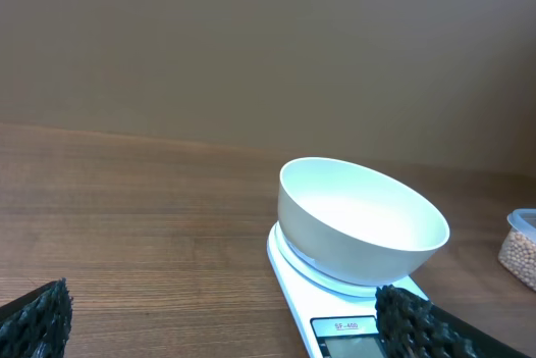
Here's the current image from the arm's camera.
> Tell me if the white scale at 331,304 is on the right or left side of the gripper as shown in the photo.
right
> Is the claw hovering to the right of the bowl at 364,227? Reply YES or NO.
NO
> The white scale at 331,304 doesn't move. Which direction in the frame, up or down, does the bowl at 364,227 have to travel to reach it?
down
